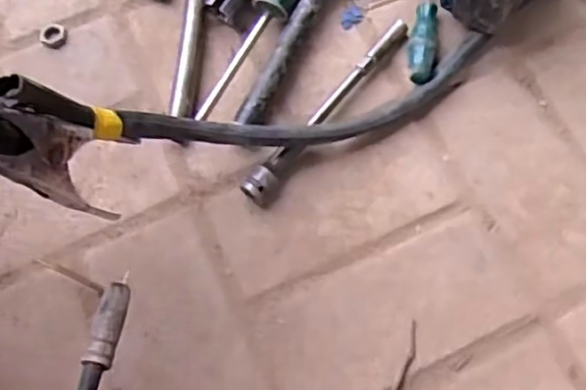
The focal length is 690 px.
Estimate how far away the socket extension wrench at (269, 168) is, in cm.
56.4
